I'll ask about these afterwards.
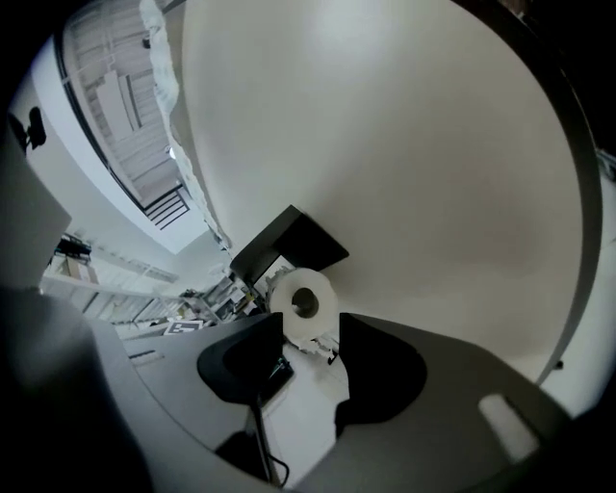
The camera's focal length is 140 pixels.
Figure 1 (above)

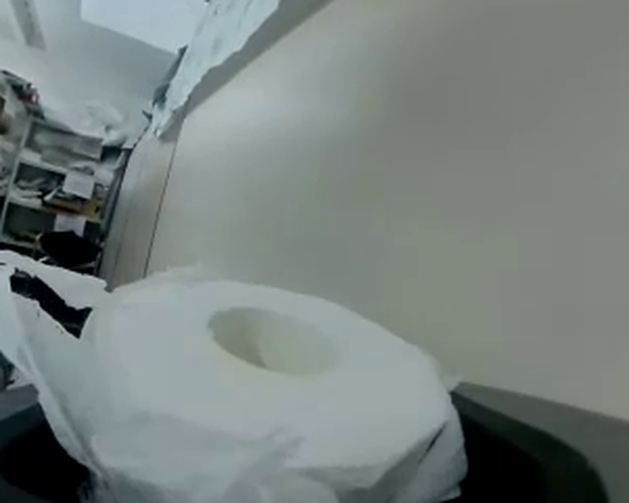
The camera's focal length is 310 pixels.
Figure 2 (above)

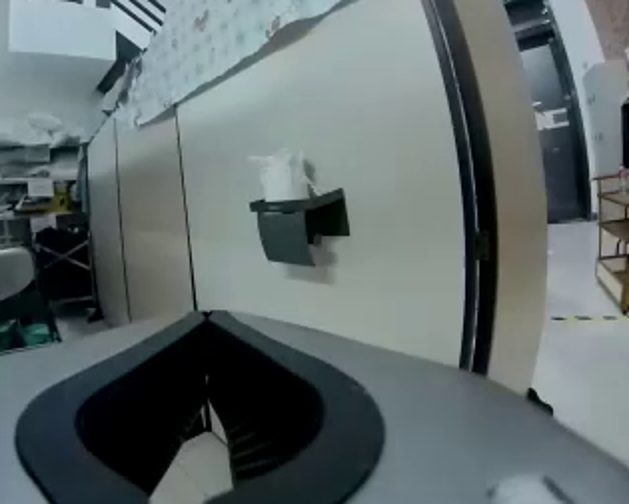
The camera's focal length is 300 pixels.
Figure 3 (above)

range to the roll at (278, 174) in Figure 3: 566mm
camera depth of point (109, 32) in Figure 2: 1829mm
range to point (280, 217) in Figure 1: 168mm
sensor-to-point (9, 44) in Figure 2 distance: 1955mm
